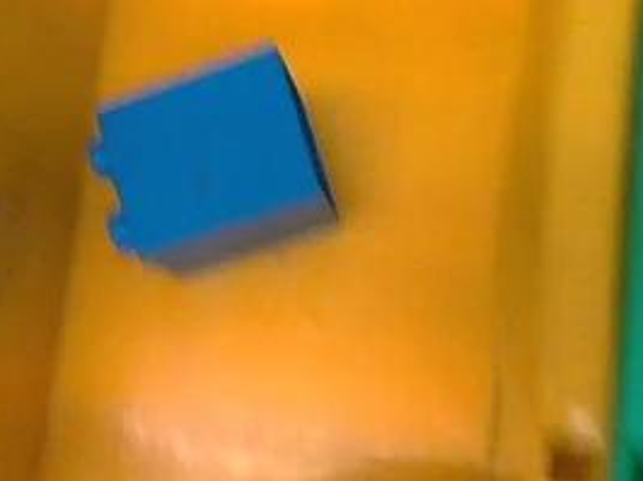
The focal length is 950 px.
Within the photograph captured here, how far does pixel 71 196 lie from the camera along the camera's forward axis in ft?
0.699

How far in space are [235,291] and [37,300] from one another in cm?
4.3

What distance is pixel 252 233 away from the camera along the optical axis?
19.1 centimetres

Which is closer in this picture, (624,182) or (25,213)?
(624,182)

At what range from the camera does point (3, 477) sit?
192 millimetres

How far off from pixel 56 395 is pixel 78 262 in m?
0.031

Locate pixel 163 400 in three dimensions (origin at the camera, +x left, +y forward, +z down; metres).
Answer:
(0.035, 0.208, 0.036)

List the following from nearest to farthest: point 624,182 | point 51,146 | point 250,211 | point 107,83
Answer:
point 624,182, point 250,211, point 51,146, point 107,83

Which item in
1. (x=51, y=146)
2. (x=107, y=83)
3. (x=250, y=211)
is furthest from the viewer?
(x=107, y=83)

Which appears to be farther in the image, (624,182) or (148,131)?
(148,131)

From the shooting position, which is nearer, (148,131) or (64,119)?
(148,131)

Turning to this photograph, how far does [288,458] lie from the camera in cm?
20.2

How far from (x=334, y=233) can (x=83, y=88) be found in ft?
0.218

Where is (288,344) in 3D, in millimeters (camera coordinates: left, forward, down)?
(7, 206, 23)

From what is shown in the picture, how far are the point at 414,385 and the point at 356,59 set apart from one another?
7.3cm

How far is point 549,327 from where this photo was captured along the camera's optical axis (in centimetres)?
12.6

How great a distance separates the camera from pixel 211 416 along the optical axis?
0.675ft

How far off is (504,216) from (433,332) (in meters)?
0.029

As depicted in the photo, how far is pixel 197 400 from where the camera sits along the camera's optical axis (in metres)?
0.207

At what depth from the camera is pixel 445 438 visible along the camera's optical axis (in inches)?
7.79

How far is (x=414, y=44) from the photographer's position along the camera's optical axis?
0.705ft

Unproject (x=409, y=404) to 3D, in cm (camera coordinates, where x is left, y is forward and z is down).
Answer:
(-1.8, 20.0, 3.5)

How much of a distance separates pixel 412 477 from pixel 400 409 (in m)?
0.014
